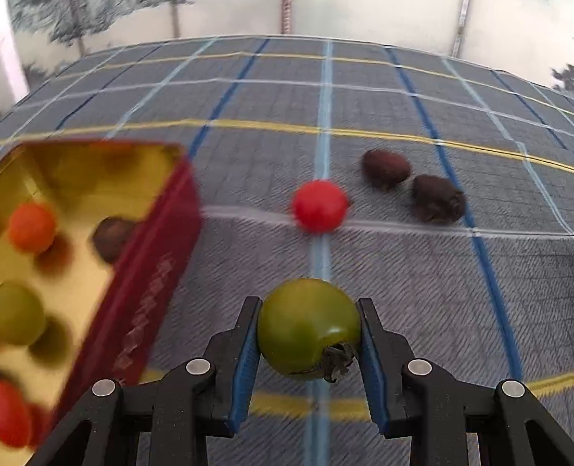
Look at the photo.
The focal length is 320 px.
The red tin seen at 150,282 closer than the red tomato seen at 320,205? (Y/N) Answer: Y.
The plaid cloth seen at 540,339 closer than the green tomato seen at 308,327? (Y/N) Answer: N.
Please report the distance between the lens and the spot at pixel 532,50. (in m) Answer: Roughly 0.60 m from the viewpoint.
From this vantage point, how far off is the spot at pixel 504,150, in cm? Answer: Depth: 26 cm.
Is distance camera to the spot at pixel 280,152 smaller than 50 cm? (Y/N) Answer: Y.
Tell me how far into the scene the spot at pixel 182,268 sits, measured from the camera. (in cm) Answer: Looks like 17 cm.
